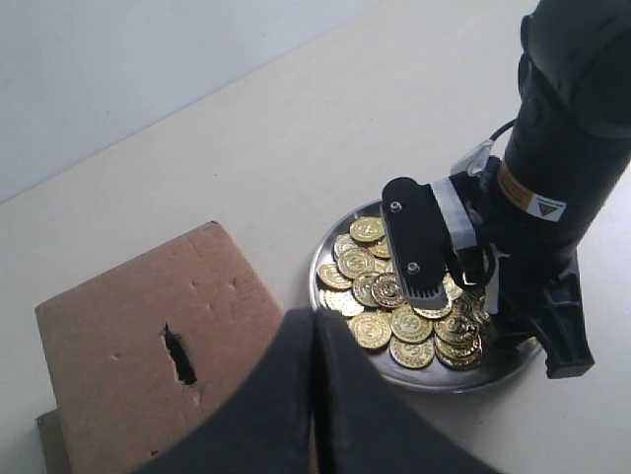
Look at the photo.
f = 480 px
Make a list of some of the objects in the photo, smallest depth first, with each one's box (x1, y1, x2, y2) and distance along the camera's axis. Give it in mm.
brown box: [35, 223, 283, 474]; 286 mm
round metal tray: [310, 200, 541, 393]; 363 mm
gold coin: [436, 348, 482, 371]; 369 mm
gold coin: [434, 336, 481, 359]; 377 mm
gold coin: [389, 338, 435, 368]; 378 mm
gold coin: [434, 307, 478, 346]; 388 mm
gold coin: [391, 305, 433, 344]; 394 mm
gold coin: [349, 312, 391, 350]; 395 mm
gold coin: [414, 300, 453, 320]; 397 mm
gold coin: [443, 273, 462, 300]; 414 mm
gold coin: [324, 290, 364, 317]; 417 mm
gold coin: [372, 273, 404, 308]; 420 mm
gold coin: [352, 272, 380, 307]; 425 mm
gold coin: [317, 263, 352, 289]; 436 mm
gold coin: [375, 259, 389, 274]; 441 mm
gold coin: [337, 248, 375, 279]; 443 mm
gold coin: [367, 236, 390, 259]; 452 mm
gold coin: [333, 233, 359, 259]; 461 mm
gold coin: [350, 217, 385, 243]; 467 mm

